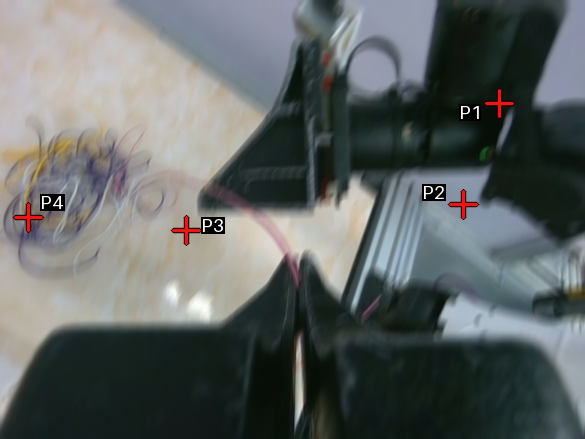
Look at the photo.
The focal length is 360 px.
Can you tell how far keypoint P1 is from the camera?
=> 22.1 cm
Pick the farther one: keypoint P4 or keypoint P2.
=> keypoint P2
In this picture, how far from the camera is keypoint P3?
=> 45.9 cm
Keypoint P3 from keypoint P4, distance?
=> 16.8 cm
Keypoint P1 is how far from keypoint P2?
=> 50.1 cm
